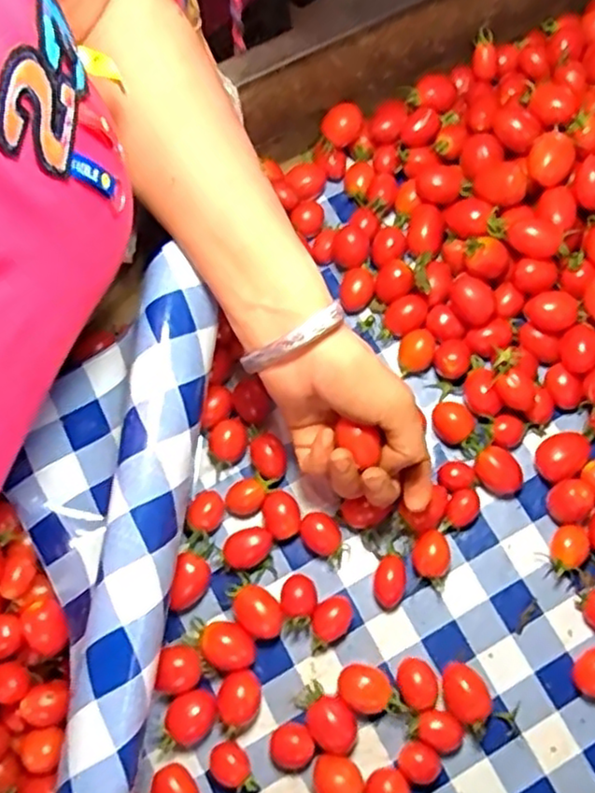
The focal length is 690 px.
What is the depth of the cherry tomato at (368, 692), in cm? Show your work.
Edges: (337, 689), (393, 689)
Actual span ≈ 3.2 cm
Apparent span = 393 - 337 = 56 px
Depth = focal length * actual span / apparent span = 690 * 3.2 / 56 = 39.4 cm
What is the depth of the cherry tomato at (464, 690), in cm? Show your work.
Edges: (464, 663), (464, 726)
Actual span ≈ 3.6 cm
Apparent span = 726 - 663 = 63 px
Depth = focal length * actual span / apparent span = 690 * 3.6 / 63 = 39.4 cm
